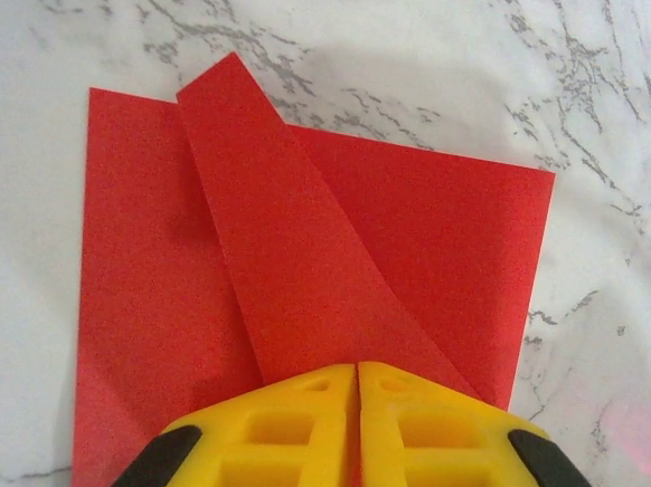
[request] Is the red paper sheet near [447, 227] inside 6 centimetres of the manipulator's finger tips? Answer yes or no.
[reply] yes
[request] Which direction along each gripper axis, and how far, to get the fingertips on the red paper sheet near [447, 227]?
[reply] right: 2.0 centimetres; up: 2.9 centimetres; forward: 1.8 centimetres
